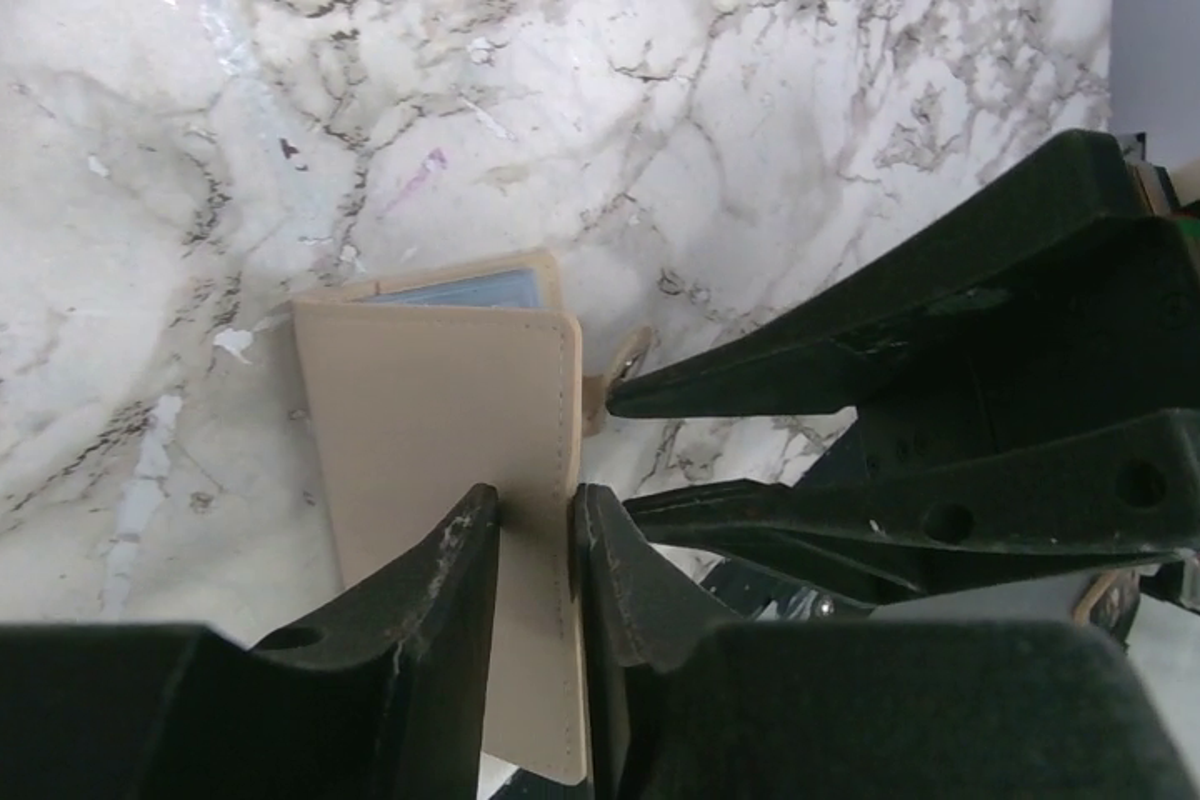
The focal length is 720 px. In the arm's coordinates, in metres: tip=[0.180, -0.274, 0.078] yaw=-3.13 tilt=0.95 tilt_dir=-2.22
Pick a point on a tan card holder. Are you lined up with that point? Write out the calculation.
Tan card holder: pixel (439, 384)
Spot straight below the gripper: (541, 500)
Offset right in the image ≈ -0.014 m
Offset up in the image ≈ 0.023 m
Image right, in the arm's axes = (cos(yaw), sin(yaw)) = (cos(-3.13), sin(-3.13)) = (-1.000, -0.012)
Image up, in the arm's axes = (-sin(yaw), cos(yaw)) = (0.012, -1.000)
Move = offset right × image right + offset up × image up = -0.014 × (-1.000, -0.012) + 0.023 × (0.012, -1.000) = (0.014, -0.023) m
Target = tip + move = (0.180, -0.274) + (0.014, -0.023) = (0.194, -0.297) m
Distance to move = √(0.014² + (-0.023)²) = 0.027 m
Lined up (within 0.02 m)? 0.027 ≥ 0.02, so no
